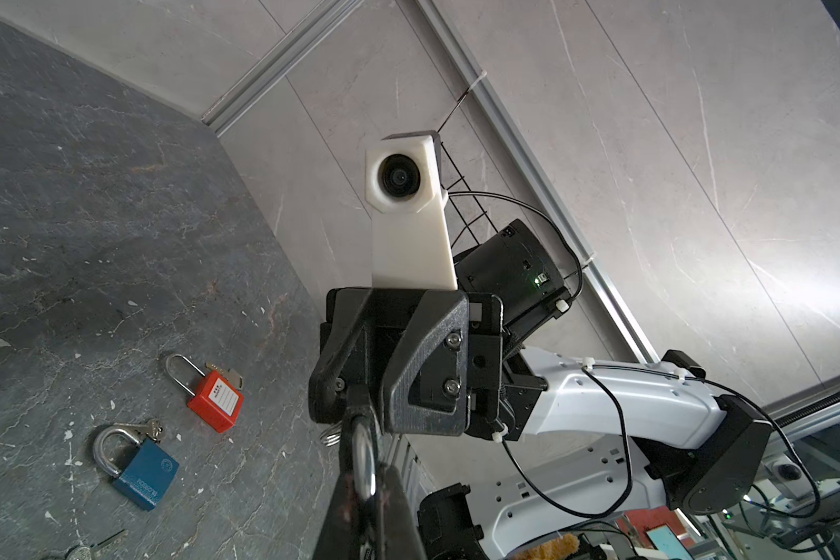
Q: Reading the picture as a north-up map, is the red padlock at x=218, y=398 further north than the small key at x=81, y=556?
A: yes
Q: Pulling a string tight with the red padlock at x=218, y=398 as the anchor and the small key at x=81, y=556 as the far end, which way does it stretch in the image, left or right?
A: left
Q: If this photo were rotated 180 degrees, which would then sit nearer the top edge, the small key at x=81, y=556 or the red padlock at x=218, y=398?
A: the small key
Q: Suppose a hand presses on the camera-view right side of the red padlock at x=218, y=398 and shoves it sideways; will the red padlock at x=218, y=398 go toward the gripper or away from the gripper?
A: away from the gripper
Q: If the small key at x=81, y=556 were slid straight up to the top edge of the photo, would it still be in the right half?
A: no
